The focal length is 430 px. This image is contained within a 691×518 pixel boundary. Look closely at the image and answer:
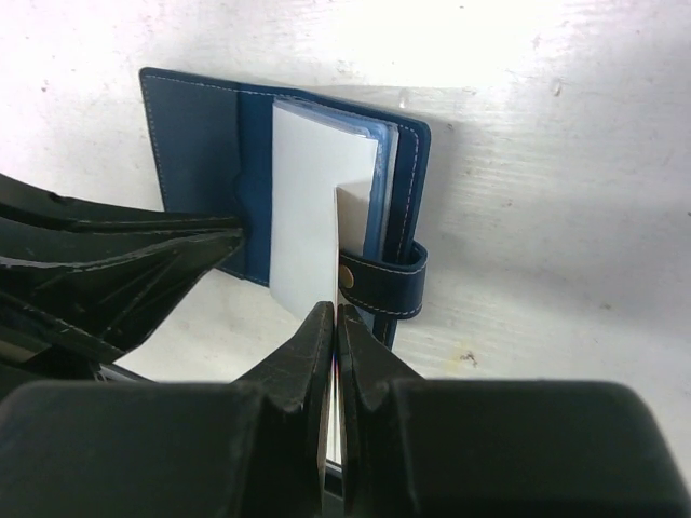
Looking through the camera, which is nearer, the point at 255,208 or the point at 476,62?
the point at 476,62

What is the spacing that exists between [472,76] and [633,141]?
0.057 metres

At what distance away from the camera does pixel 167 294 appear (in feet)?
0.671

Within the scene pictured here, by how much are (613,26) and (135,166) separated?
0.238 metres

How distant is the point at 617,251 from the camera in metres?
0.149

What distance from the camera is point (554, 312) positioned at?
167 mm

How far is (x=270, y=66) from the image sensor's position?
18.4 cm

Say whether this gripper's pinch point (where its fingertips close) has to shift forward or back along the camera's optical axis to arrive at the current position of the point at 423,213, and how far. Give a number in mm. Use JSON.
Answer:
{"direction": "forward", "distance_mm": 28}

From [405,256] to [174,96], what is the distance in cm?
13.7

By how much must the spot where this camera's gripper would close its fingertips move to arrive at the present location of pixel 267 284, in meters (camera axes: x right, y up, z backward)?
(-0.038, 0.004, -0.081)

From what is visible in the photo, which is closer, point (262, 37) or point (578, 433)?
point (578, 433)

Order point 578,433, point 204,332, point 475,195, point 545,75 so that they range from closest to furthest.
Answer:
point 578,433
point 545,75
point 475,195
point 204,332

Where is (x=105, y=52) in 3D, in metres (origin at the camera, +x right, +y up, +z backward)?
(-0.128, 0.110, -0.225)

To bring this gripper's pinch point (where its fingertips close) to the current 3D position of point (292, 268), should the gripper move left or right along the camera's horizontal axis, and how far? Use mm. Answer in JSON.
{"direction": "left", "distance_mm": 20}

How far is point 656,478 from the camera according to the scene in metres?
0.029

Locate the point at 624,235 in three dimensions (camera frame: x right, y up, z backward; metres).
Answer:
(0.098, 0.008, -0.146)

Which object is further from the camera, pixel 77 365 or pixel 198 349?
pixel 198 349

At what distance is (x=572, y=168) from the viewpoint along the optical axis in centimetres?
14.6

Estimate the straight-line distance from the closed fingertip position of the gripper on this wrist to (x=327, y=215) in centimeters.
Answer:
3.7

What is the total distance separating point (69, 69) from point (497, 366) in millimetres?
281

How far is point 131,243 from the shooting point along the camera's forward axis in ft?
0.564

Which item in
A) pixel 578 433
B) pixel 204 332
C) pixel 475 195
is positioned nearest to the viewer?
pixel 578 433

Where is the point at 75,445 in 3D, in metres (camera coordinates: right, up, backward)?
(-0.019, -0.014, -0.030)

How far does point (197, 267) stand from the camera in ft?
0.680

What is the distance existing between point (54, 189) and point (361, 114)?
24.8 cm

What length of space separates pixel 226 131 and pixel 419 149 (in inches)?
3.91

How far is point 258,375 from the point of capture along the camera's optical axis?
3.25 inches
